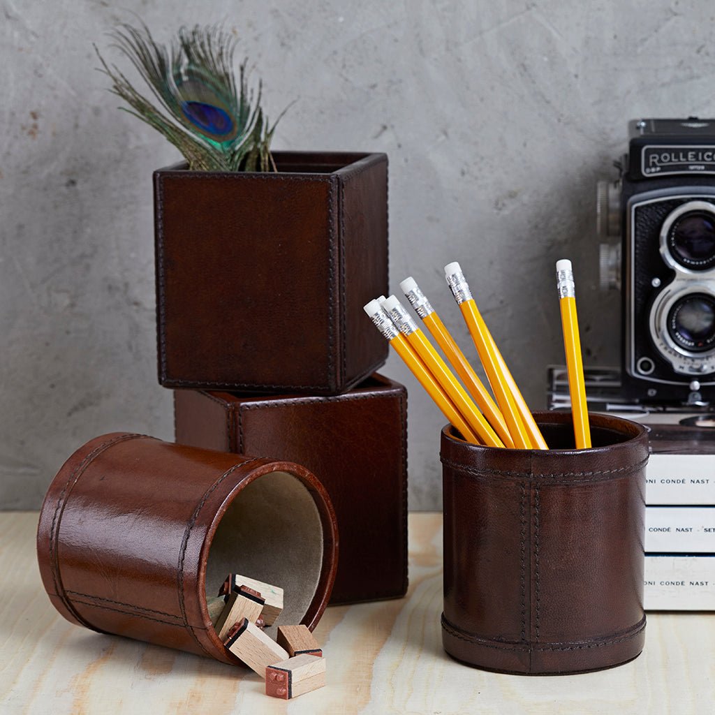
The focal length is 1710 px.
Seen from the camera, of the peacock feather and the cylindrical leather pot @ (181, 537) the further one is the peacock feather.
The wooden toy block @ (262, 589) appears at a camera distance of 73.0 centimeters.
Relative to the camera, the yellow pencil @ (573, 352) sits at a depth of 72.3 centimeters.
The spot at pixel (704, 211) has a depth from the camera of 82.1 centimeters.
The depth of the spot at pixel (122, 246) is 93.6 centimeters.
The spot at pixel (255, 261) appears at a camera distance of 77.1 centimeters.
